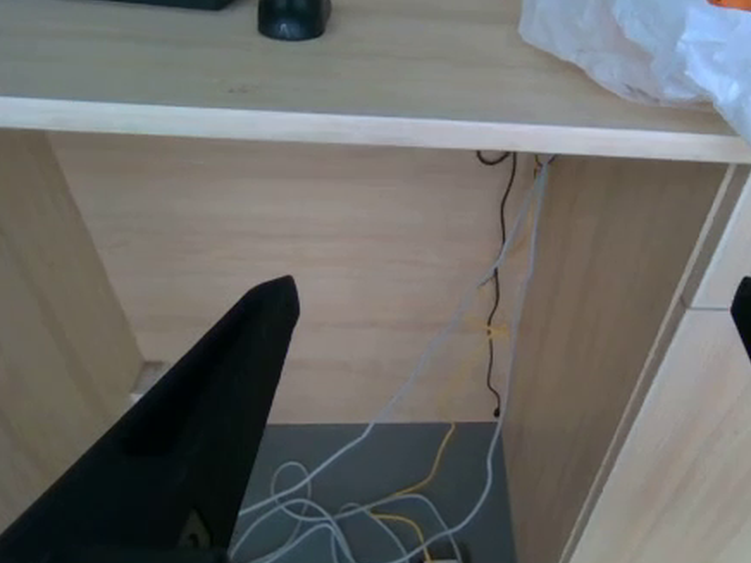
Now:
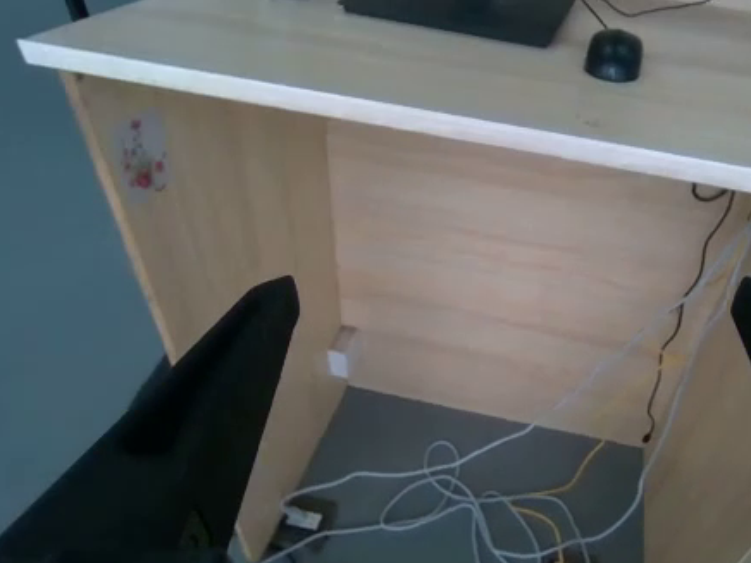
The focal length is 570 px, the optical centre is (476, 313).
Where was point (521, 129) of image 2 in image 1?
[123, 108]
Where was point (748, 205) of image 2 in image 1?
[531, 163]
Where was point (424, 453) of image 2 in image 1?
[271, 480]
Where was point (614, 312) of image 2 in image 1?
[432, 293]
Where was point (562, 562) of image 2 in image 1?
[429, 559]
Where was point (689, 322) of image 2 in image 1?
[507, 290]
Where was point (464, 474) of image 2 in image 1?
[316, 492]
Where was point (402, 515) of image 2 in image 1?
[252, 554]
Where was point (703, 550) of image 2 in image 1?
[550, 517]
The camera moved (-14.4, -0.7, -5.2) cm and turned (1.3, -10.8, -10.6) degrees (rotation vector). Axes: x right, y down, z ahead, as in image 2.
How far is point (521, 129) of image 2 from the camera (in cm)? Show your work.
Match in image 1: (123, 108)
Lens distortion: small
Corrected for the turn = (123, 108) rotated by (-1.3, 10.8, 10.6) degrees = (296, 93)
Disparity in x = 296 - 521 = -225 px
Pixels from centre = 296 - 476 = -180 px
Depth = (focal length * move right - pixels from centre * move ahead) / disparity = (570 * (-14.4) - (-180) * (-5.2)) / (-225) = (-8208 - 936) / (-225) = -9144 / (-225) = 40.6 cm
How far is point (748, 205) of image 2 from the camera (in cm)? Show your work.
Match in image 1: (531, 163)
Lens distortion: small
Corrected for the turn = (531, 163) rotated by (-1.3, 10.8, 10.6) degrees = (669, 194)
Disparity in x = 669 - 748 = -79 px
Pixels from centre = 669 - 476 = 193 px
Depth = (focal length * move right - pixels from centre * move ahead) / disparity = (570 * (-14.4) - 193 * (-5.2)) / (-79) = (-8208 - (-1003.6)) / (-79) = -7204.4 / (-79) = 91.2 cm
